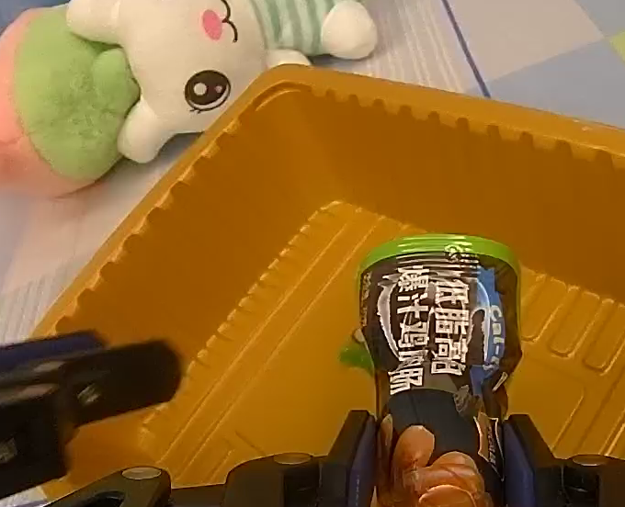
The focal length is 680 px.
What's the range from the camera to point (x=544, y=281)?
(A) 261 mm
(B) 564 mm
(A)
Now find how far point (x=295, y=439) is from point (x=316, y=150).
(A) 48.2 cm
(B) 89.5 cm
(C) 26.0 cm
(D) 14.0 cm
(D)
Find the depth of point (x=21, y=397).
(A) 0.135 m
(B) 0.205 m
(A)
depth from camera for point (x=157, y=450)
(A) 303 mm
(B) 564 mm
(A)
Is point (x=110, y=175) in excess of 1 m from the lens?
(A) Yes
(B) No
(B)
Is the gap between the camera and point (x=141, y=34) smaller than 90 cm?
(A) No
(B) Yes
(B)
